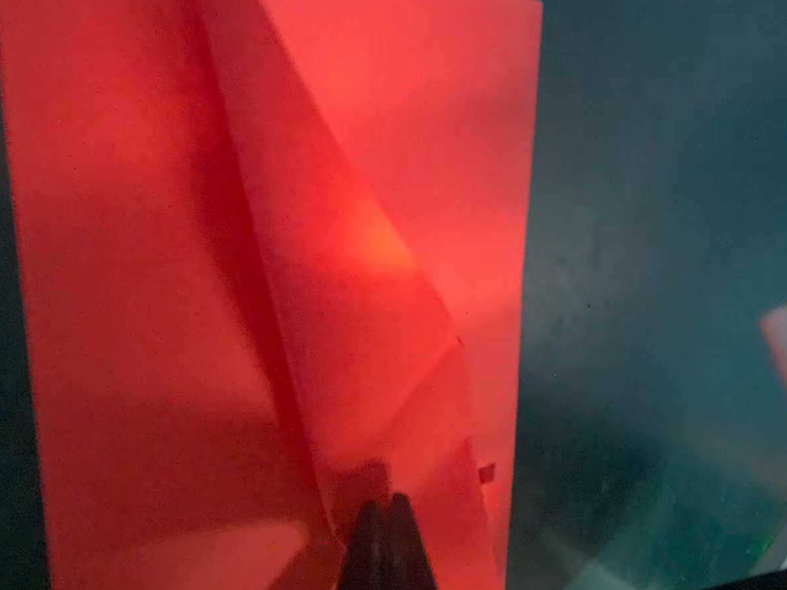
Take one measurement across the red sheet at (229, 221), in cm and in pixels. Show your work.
Real span ≈ 9.6 cm
Edge pixels: (16, 223), (524, 220)
Span in pixels = √((524 − 16)² + (223 − 220)²) = 508 px
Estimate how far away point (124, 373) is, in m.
0.07
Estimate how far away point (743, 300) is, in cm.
17.9
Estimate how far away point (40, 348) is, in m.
0.06
